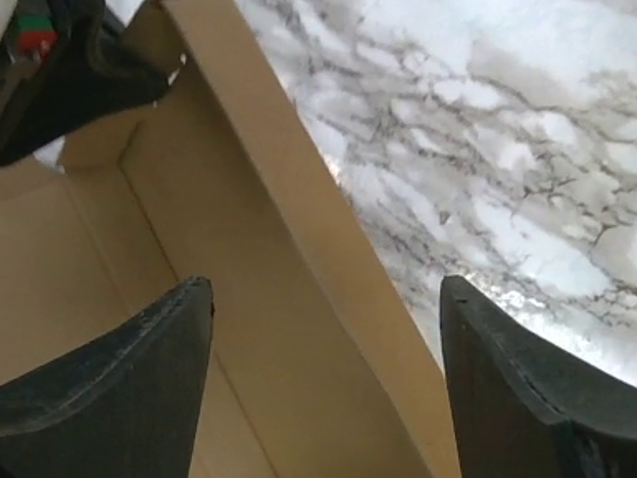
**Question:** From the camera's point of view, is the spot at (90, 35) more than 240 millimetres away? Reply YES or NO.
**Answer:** NO

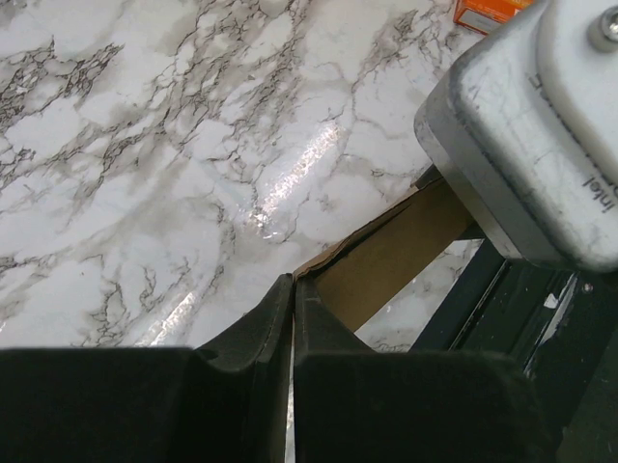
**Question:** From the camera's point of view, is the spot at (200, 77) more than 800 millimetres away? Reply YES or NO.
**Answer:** NO

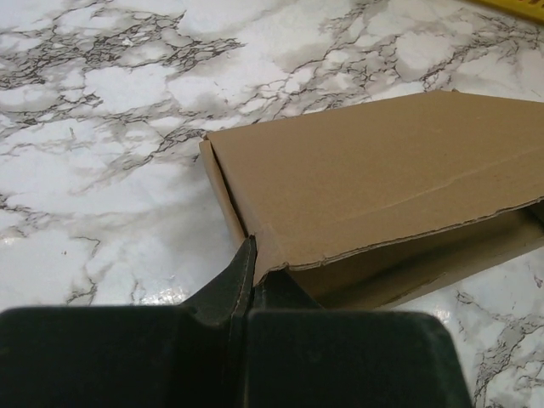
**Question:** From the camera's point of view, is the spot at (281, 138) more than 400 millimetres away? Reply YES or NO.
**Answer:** NO

